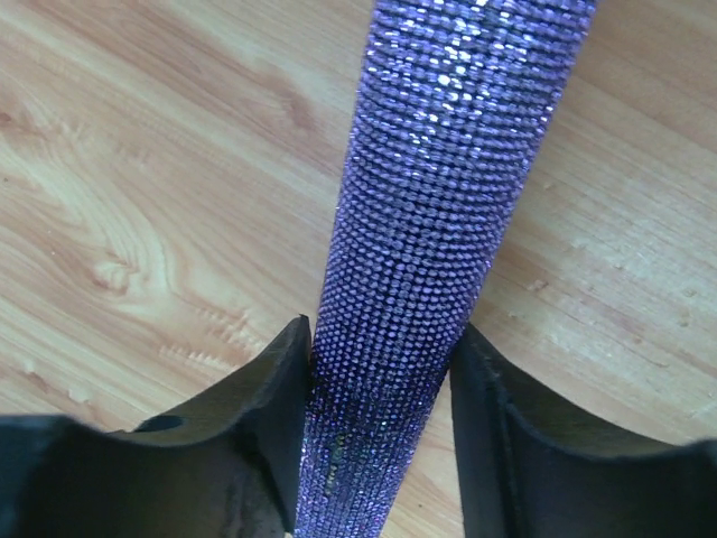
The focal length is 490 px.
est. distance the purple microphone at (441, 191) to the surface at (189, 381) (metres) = 0.15
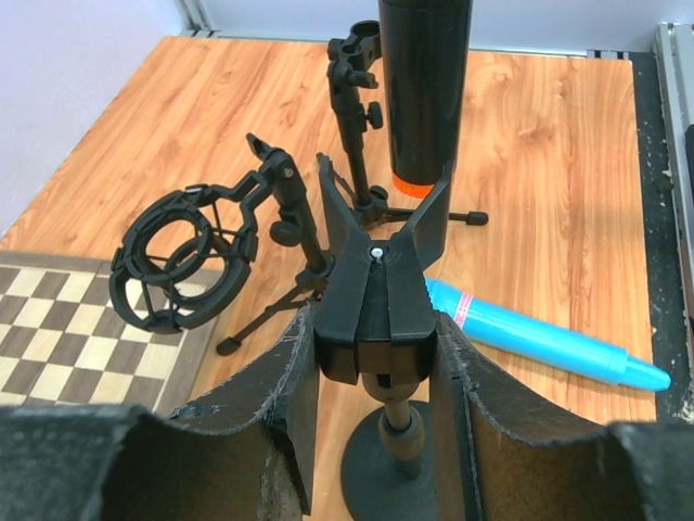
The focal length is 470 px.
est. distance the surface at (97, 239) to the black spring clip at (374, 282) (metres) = 0.51
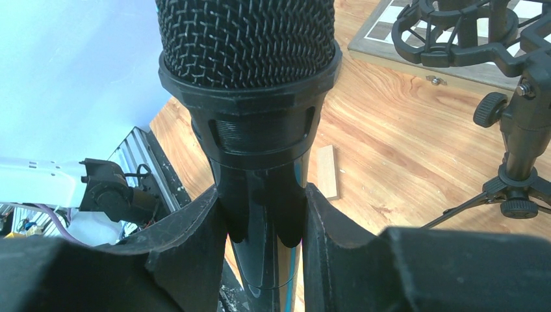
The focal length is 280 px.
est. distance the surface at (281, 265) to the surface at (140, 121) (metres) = 0.74
